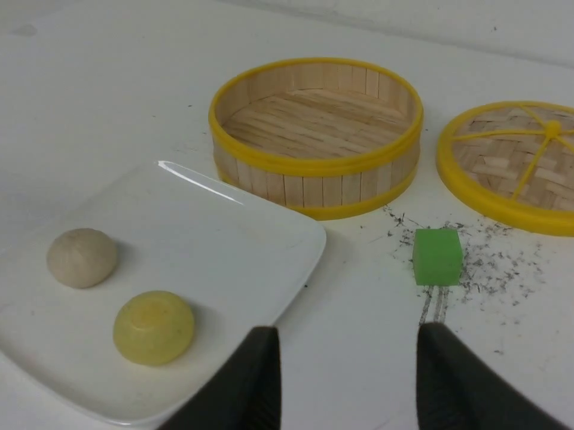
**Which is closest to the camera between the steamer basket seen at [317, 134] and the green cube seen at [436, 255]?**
The green cube

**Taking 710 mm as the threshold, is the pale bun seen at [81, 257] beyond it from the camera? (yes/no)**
No

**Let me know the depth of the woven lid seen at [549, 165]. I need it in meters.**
Approx. 0.46 m

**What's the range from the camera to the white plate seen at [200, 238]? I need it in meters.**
Approx. 0.46 m

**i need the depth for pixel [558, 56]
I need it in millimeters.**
Approx. 669 mm

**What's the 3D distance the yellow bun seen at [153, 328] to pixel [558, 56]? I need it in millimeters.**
Approx. 597 mm

